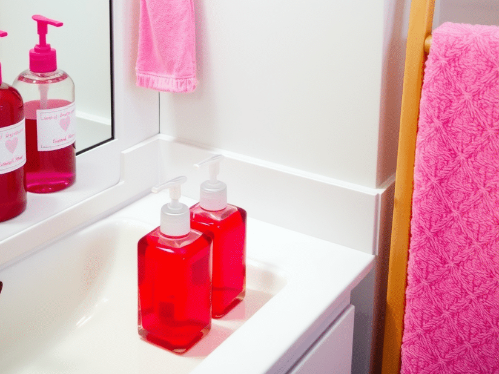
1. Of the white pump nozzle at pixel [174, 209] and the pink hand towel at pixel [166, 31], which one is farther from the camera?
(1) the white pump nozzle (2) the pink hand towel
(2) the pink hand towel
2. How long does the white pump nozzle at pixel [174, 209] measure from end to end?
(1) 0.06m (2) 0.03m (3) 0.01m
(1) 0.06m
